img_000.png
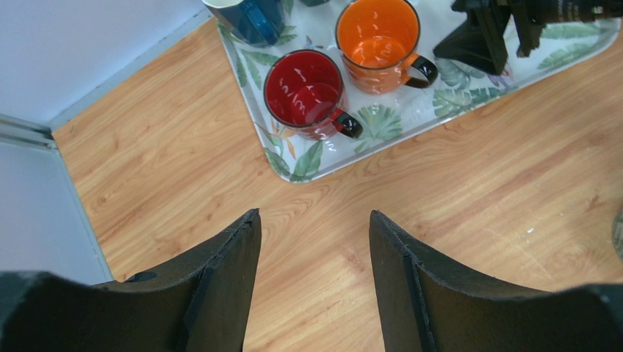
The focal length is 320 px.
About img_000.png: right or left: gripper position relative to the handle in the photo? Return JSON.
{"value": "left"}

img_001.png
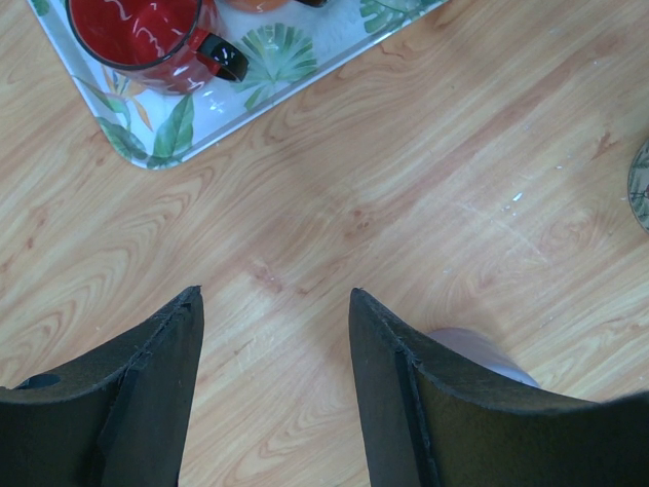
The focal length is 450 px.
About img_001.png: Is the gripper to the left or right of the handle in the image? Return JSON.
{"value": "right"}

